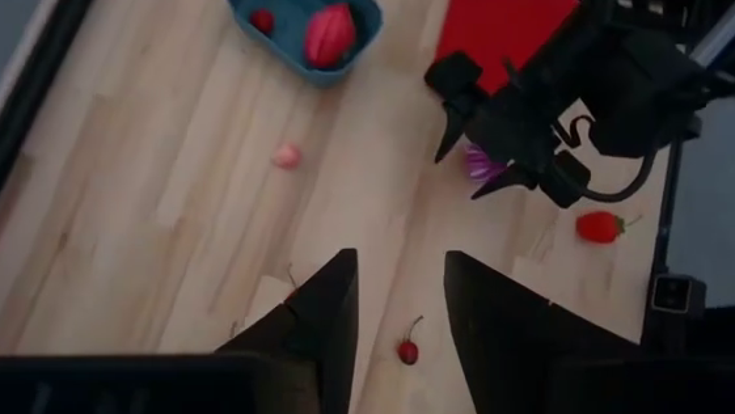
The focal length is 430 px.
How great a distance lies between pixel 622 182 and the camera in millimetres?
558

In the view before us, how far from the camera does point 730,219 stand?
1.66 meters

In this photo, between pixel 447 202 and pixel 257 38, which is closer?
pixel 257 38

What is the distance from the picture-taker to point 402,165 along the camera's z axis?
19.12 inches

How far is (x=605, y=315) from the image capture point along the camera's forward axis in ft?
1.73

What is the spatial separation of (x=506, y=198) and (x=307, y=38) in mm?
295

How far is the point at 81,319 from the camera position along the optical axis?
38.8cm

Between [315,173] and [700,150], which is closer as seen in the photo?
[315,173]

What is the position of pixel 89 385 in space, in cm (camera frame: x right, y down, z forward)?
(-2.3, 1.5, 3.5)

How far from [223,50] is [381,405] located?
1.356 ft

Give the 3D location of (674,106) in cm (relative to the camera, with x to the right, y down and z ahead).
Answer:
(21.2, -6.9, 29.2)

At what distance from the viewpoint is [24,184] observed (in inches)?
15.32

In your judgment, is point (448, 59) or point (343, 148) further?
point (343, 148)

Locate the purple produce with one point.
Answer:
(478, 161)

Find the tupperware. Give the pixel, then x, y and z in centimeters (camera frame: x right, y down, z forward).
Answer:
[301,20], at (-7.4, -21.1, 47.4)

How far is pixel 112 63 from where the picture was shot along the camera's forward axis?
422mm

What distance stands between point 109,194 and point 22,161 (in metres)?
0.08

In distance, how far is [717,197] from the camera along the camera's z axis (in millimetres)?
1661

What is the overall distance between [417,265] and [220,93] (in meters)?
0.28
